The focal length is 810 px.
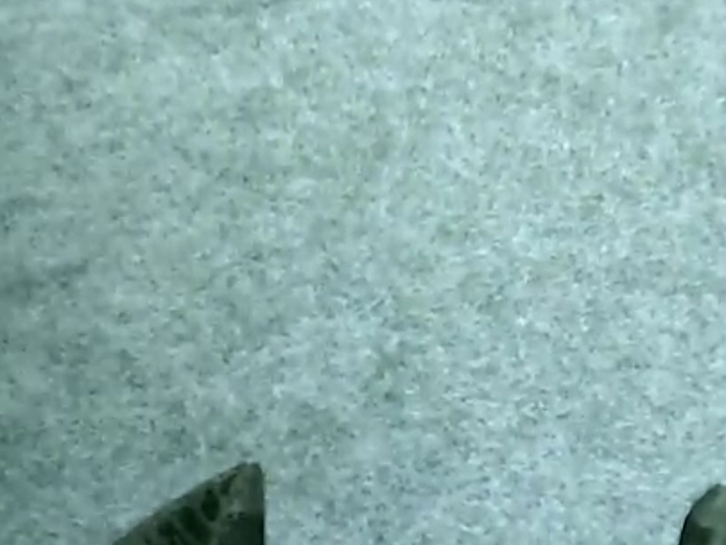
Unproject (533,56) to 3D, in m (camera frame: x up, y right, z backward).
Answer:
(0.052, 0.041, -0.200)

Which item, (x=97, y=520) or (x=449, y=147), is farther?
(x=449, y=147)

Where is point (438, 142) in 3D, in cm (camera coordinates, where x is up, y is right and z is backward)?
(3.0, 1.7, -18.9)

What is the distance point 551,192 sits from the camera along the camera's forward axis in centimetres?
18.8

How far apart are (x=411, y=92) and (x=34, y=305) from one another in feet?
0.317

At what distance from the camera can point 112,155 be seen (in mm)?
176

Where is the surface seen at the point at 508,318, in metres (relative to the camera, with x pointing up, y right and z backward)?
(-0.010, 0.031, -0.176)

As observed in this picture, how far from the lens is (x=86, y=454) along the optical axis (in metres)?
0.153

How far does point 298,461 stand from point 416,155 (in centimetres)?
7.5

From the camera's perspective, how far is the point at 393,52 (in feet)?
0.641

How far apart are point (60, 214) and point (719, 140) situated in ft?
0.500

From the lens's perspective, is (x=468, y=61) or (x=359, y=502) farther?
(x=468, y=61)

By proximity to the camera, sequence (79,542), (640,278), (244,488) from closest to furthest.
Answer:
(244,488) → (79,542) → (640,278)

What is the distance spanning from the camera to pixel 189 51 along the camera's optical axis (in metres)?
0.188

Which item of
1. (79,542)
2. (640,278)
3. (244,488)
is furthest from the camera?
(640,278)

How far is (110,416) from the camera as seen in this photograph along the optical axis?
0.156m

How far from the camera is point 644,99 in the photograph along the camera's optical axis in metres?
0.200

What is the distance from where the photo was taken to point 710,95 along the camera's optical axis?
203mm

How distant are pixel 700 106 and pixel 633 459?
0.089m

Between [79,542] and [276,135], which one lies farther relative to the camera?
[276,135]

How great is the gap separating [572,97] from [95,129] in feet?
0.363

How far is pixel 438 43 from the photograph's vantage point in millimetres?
198

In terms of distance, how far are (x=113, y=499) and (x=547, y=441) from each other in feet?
0.288
